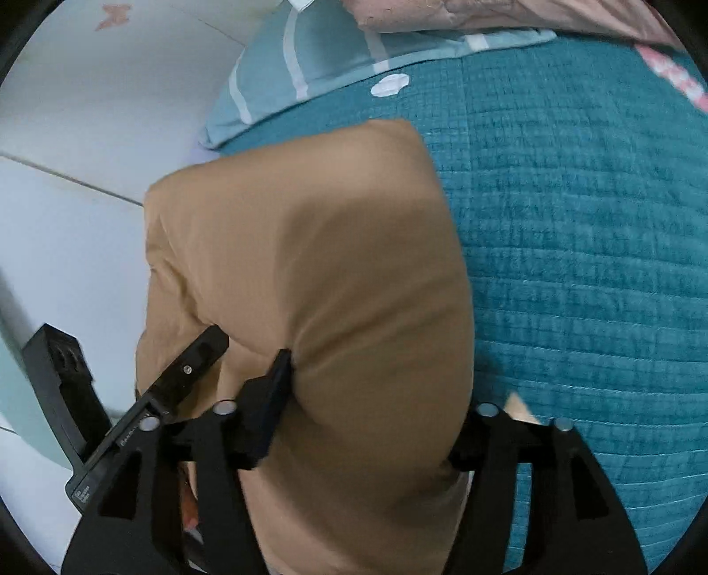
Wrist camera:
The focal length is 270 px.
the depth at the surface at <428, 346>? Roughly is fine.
77 millimetres
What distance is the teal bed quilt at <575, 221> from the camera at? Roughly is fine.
107 millimetres
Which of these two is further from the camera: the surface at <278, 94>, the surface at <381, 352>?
the surface at <278, 94>
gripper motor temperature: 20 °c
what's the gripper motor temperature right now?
the gripper motor is at 20 °c.
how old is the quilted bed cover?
i can't tell how old it is from a photo.
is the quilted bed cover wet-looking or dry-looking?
dry
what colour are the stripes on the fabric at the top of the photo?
white
